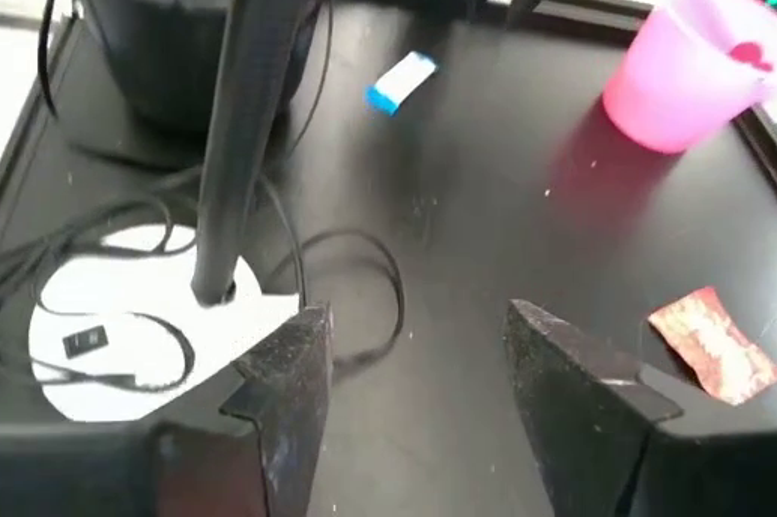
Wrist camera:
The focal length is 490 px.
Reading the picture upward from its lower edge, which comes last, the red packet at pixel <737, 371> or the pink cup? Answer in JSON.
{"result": "the pink cup"}
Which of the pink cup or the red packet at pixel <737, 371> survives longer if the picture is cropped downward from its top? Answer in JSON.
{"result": "the red packet"}
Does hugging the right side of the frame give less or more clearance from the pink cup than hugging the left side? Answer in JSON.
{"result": "less"}
